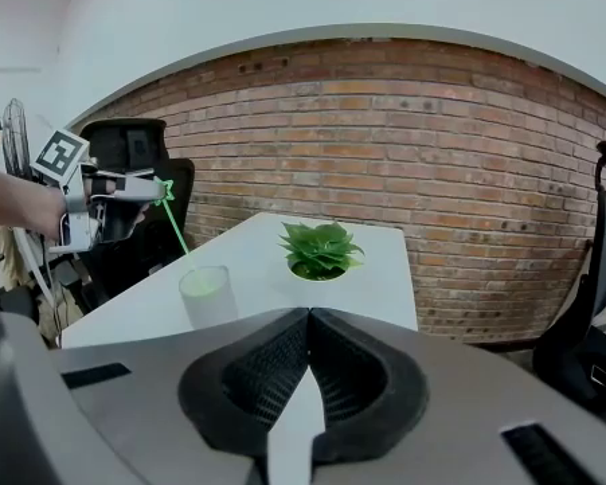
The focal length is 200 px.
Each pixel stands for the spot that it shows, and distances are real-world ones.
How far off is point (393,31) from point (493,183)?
66 centimeters
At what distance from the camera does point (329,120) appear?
66 centimeters
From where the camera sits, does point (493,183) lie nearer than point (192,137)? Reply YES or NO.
YES
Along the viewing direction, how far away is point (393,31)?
40 centimeters
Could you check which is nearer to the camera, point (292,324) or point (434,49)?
Point (292,324)
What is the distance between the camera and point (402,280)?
46 centimeters
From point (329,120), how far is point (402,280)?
60 centimeters
